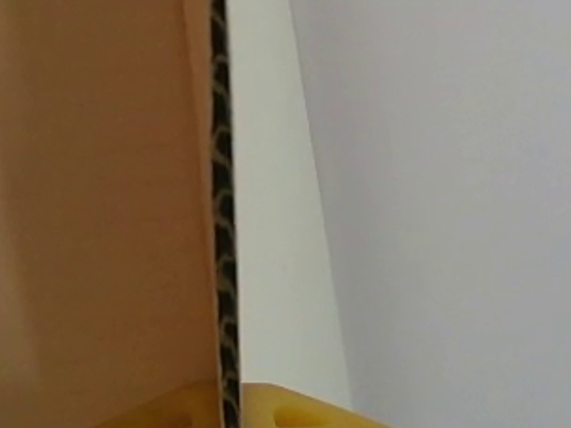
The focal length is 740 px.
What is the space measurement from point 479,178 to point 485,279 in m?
0.074

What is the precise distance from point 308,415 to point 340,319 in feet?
1.573

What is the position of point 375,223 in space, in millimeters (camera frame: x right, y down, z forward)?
(61, 6, 515)

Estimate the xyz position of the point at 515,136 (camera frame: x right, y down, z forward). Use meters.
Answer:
(0.142, -0.049, 0.469)

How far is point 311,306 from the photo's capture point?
491mm

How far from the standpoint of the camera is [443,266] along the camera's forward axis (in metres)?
0.518

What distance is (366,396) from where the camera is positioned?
583 millimetres

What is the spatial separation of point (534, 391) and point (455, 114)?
8.32 inches

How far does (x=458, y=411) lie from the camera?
569 millimetres

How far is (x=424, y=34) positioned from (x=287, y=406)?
39.8 cm

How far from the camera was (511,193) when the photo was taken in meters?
0.485

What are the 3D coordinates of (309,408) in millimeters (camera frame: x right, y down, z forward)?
(3, 21, 85)

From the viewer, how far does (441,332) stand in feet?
1.776

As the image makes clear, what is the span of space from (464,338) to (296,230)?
160 mm

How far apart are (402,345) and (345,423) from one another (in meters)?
0.485

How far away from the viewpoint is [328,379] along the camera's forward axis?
1.728 feet

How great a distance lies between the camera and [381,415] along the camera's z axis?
1.929ft

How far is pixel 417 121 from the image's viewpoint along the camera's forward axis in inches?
18.75
